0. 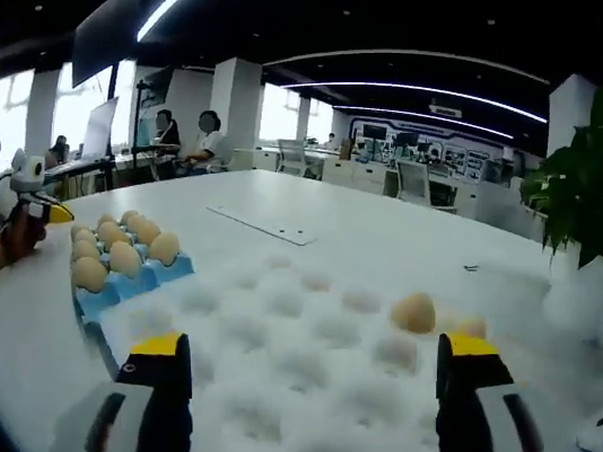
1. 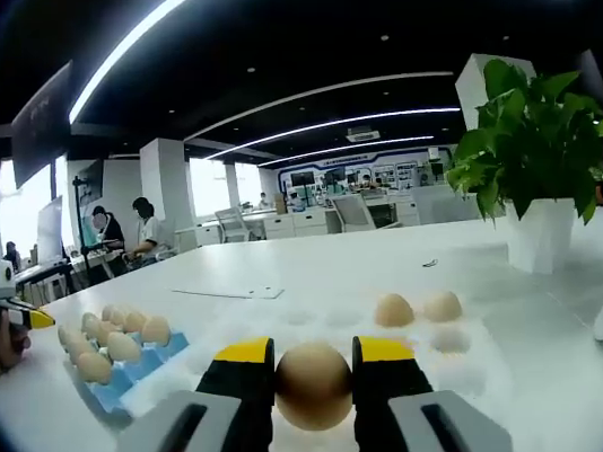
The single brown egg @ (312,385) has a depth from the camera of 7.8cm.
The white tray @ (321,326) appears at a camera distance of 23.0cm.
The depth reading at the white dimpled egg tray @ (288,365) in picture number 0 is 13.4cm.
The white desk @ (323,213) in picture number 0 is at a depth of 56.9cm.
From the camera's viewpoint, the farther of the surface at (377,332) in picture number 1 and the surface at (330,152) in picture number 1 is the surface at (330,152) in picture number 1.
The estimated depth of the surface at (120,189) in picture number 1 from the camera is 369.6cm.
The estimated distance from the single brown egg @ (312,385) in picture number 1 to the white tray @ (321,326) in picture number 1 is 15.9cm.
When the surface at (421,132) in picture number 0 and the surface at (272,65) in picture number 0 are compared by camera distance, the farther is the surface at (421,132) in picture number 0.
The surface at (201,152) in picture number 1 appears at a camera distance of 496.1cm.
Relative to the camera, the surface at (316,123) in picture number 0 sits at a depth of 528.6cm.
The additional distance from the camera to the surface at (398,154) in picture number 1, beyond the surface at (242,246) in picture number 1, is 379.1cm.
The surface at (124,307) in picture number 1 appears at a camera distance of 40.6cm.
